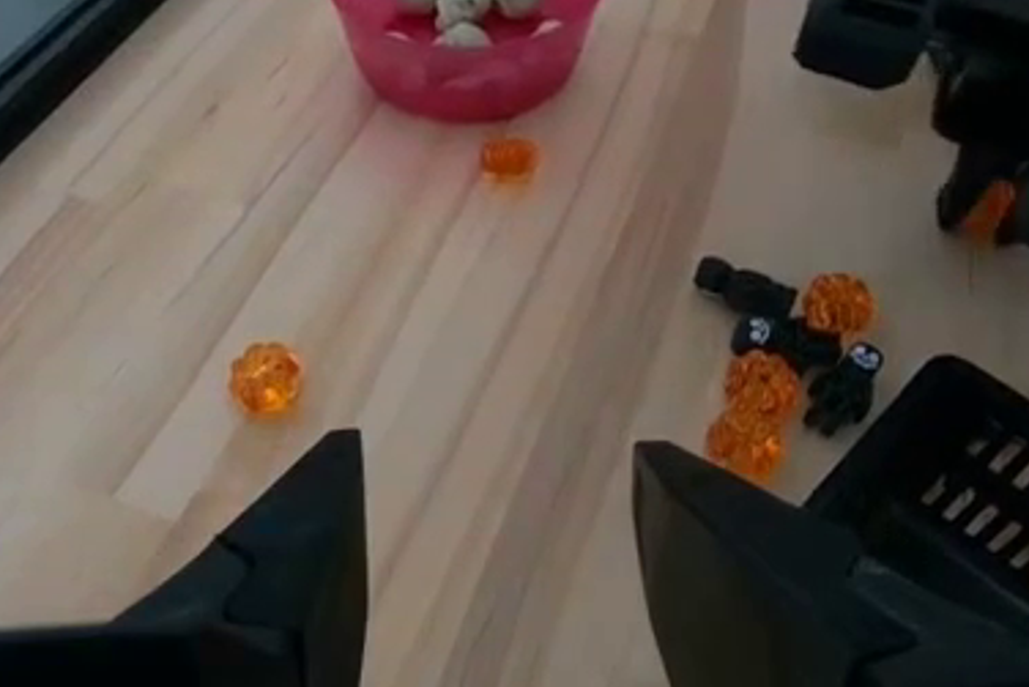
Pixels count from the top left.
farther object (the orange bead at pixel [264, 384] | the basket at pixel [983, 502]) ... The orange bead.
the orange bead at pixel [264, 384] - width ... 2.2 centimetres.
